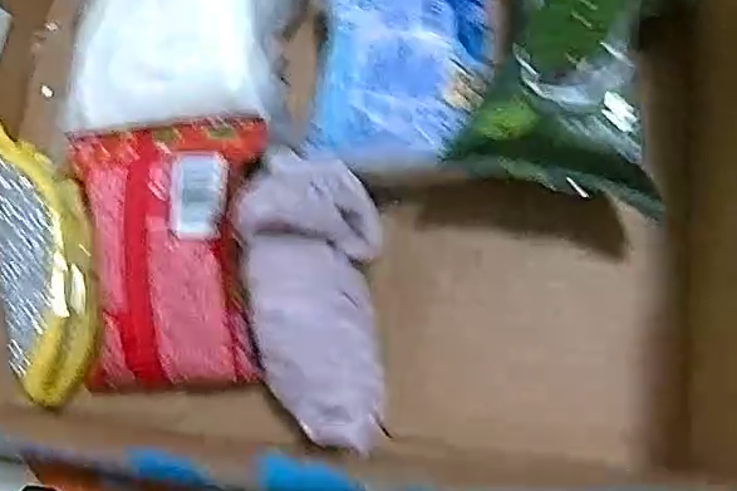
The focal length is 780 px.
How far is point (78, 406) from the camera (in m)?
0.314
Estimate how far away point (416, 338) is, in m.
0.302
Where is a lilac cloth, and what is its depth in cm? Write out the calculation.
Position in the image: (313, 288)
Endpoints: (246, 303), (372, 300)
Apparent size = sqrt((372 - 246)**2 + (303 - 300)**2) = 126 px
Physical size ~ 4.6 cm
Distance = focal length * physical size / apparent size = 780 * 4.6 / 126 = 28.5 cm
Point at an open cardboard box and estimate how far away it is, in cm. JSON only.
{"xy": [733, 225], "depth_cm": 24.0}
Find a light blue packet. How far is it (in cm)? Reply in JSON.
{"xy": [394, 62], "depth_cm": 28.9}
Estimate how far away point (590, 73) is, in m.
0.260
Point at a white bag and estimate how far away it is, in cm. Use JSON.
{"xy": [187, 24], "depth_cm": 28.4}
